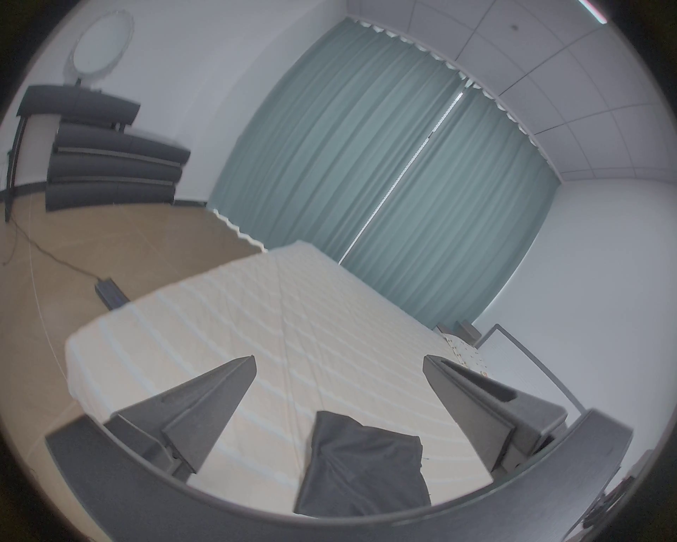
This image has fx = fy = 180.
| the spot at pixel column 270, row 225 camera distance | 1.75 m |
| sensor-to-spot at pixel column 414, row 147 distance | 1.41 m |
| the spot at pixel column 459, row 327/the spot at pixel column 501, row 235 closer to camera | the spot at pixel column 501, row 235 |
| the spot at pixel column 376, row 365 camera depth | 0.61 m |
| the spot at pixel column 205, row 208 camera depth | 1.76 m |
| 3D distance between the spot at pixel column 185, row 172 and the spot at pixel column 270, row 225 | 0.99 m |
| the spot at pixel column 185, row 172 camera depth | 1.25 m |
